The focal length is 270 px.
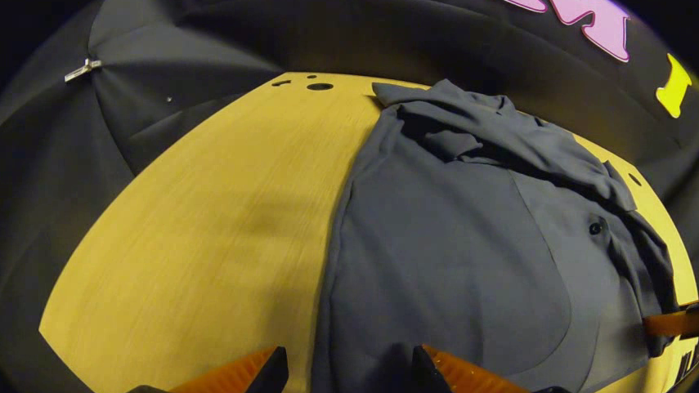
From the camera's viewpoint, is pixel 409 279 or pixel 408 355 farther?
pixel 409 279

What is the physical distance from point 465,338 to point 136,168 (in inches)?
29.30

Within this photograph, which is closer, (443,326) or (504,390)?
(504,390)

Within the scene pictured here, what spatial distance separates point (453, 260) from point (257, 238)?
163mm

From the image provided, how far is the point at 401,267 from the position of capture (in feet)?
0.62

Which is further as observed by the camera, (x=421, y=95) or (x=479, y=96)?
(x=479, y=96)

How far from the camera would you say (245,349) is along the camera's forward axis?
13.5 cm

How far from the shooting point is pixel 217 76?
0.55m

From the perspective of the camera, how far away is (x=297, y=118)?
0.38 meters

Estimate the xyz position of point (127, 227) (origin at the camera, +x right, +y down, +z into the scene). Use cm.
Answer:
(-24.3, 2.4, 20.8)

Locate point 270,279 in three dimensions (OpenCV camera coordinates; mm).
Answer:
(-59, 68, 178)

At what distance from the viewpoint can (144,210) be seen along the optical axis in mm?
228

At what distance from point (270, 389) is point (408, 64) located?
64.0 cm

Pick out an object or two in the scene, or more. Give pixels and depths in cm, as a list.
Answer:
- wooden worktop (205,238): 20.2 cm

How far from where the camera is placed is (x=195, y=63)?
0.49 metres

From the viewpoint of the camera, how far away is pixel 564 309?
0.15 meters

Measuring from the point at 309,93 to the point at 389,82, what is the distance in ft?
0.64

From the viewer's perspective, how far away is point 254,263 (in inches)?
7.38
